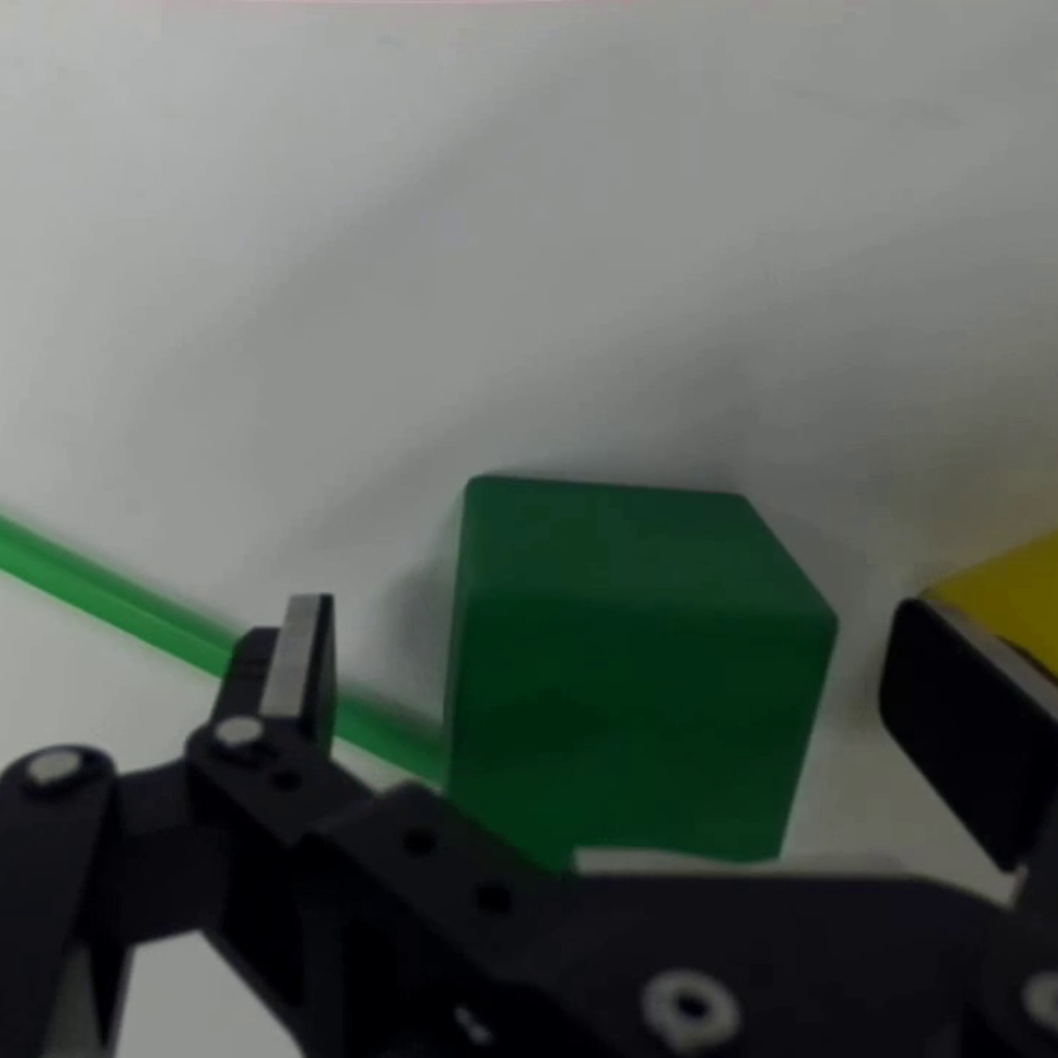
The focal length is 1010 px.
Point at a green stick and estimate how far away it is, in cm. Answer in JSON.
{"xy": [22, 567], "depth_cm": 18.6}
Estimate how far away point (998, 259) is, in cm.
15.9
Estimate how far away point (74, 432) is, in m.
0.179
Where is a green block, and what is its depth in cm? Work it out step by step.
Position in the image: (641, 660)
Opposite edges: (448, 661), (822, 692)
Size in pixels = √((822 − 448)² + (692 − 661)²) = 375 px
Actual size ≈ 5.4 cm
Depth = focal length × actual size / size in pixels = 1010 × 5.4 / 375 = 14.5 cm
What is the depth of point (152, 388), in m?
0.175
